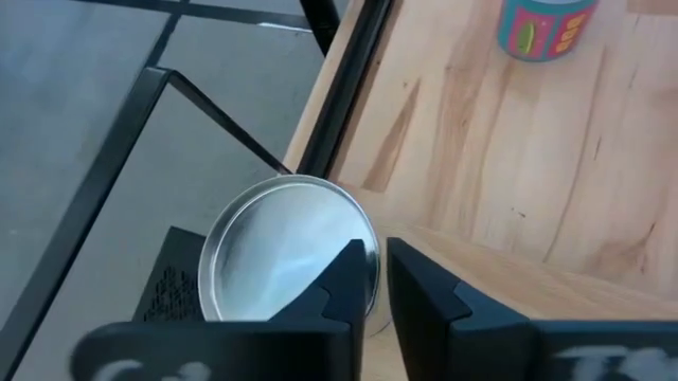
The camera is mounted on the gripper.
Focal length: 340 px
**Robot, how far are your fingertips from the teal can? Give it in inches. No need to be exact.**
About 9 inches straight-line.

